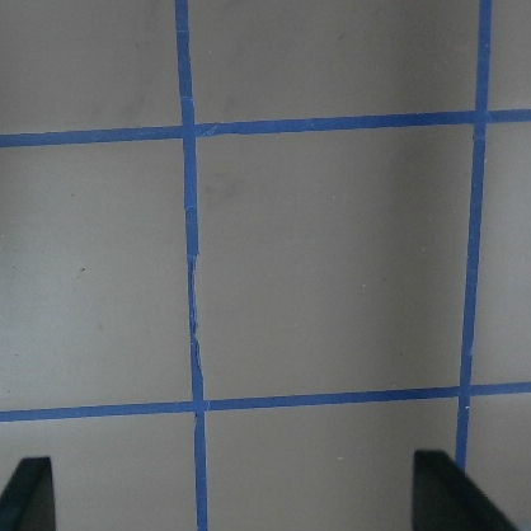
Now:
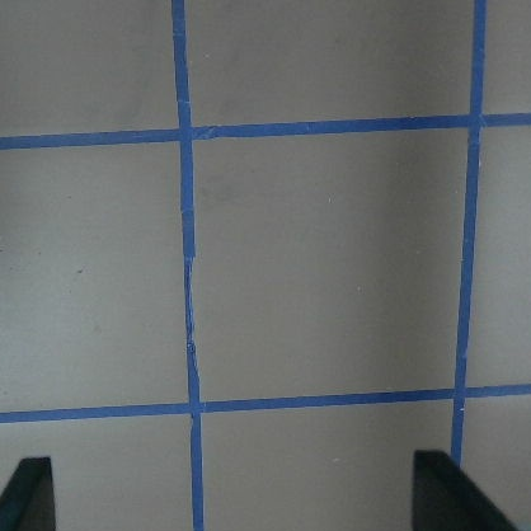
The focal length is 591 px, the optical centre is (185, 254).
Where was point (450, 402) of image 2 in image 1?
[455, 400]
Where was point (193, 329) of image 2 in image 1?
[197, 328]
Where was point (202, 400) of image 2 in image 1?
[206, 399]
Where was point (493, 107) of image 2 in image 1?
[498, 103]
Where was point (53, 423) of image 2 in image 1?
[56, 422]
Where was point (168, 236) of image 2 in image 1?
[171, 234]
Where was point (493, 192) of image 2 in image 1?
[498, 189]
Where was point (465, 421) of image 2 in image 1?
[470, 419]
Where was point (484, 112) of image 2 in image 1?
[489, 108]
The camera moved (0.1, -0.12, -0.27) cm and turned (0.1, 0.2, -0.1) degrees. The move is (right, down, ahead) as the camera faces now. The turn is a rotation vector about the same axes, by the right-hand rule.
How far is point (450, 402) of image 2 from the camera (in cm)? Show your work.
Same point in image 1: (455, 400)
Lens distortion: small
Without the rotation = (455, 400) rotated by (-0.1, -0.2, 0.1) degrees = (452, 401)
Disparity in x = 452 - 450 = 2 px, too small to triangulate
Estimated depth: about 53.2 cm
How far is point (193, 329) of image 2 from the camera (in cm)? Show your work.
Same point in image 1: (197, 328)
Lens distortion: small
Without the rotation = (197, 328) rotated by (-0.1, -0.2, 0.1) degrees = (195, 329)
Disparity in x = 195 - 193 = 2 px, too small to triangulate
Estimated depth: about 51.2 cm
